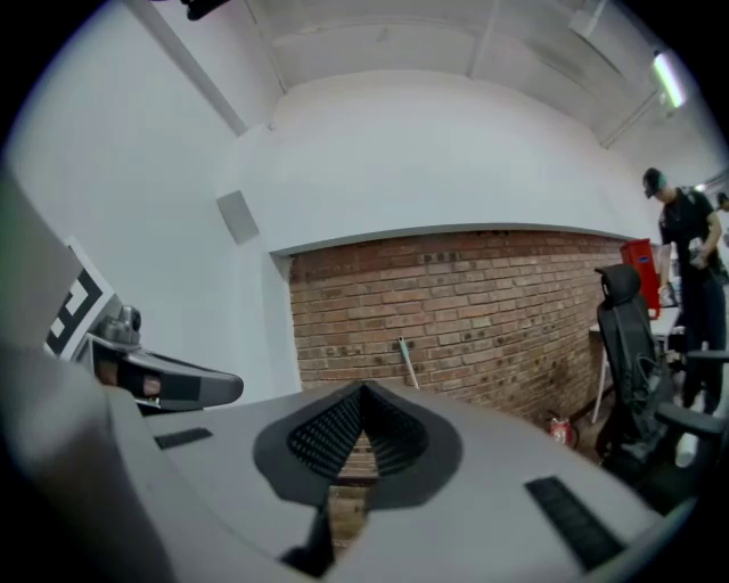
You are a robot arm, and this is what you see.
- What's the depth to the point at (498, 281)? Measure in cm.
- It's 77.1 centimeters away.
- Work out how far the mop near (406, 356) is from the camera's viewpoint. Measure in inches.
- Its depth is about 29.2 inches.
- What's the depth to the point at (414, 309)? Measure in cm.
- 80.1 centimeters or so.
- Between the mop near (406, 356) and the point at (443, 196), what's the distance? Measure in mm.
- Approximately 752 millimeters.
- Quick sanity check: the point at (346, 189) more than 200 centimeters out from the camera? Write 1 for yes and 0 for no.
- 0
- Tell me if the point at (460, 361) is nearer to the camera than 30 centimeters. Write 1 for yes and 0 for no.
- 0
